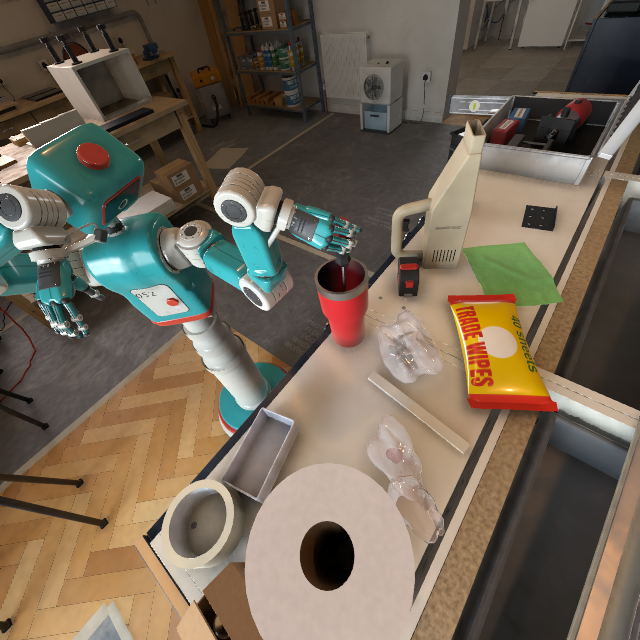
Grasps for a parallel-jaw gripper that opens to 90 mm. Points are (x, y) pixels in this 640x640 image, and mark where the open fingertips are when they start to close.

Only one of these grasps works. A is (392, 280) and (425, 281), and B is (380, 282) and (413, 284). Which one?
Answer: A

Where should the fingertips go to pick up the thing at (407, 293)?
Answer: [[394, 277], [422, 275]]

